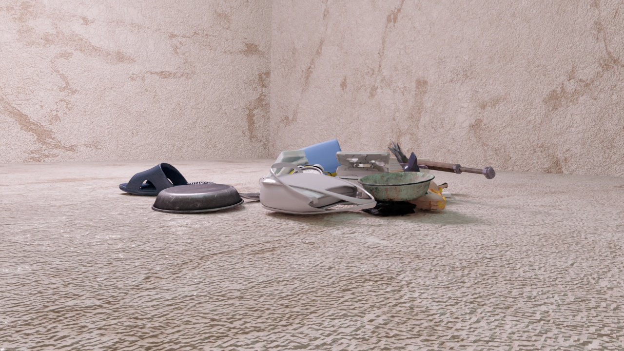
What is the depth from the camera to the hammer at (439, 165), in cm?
114.6
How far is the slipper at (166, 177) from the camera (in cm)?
113.7
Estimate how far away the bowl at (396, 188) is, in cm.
93.1
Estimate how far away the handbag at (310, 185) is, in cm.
89.0
